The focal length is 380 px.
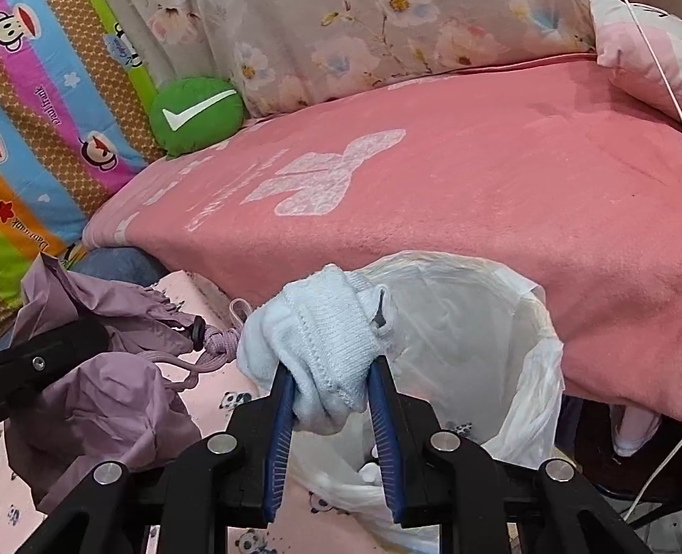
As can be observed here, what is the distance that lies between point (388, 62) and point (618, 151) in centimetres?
70.6

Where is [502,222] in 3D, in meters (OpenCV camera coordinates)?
(0.153, -0.052, 0.334)

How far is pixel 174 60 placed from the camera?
111.1 cm

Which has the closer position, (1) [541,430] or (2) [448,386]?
(1) [541,430]

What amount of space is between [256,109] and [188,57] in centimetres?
33.2

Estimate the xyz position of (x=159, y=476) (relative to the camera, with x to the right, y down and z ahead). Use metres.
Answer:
(-0.039, 0.043, 0.067)

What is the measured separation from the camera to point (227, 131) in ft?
3.910

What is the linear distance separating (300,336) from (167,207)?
2.521 feet

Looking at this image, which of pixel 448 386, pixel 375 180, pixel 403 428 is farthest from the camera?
pixel 375 180

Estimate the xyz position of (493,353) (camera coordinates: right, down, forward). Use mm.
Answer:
(160, 79, 370)

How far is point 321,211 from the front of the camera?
47.4 cm

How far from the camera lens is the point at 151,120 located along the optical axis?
1153mm

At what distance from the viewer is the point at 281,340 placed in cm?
11.2

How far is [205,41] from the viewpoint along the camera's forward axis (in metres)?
1.042

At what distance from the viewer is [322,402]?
10.6cm

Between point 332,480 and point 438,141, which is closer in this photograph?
point 332,480

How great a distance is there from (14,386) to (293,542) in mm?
201

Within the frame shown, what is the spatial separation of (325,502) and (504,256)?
25.2 cm

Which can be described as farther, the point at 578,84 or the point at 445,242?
the point at 578,84

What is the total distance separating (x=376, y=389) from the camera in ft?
0.323

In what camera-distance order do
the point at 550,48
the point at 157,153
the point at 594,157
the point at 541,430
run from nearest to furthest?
the point at 541,430 → the point at 594,157 → the point at 550,48 → the point at 157,153

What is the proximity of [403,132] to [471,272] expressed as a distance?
1.156 ft

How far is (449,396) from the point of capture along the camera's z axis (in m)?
0.450
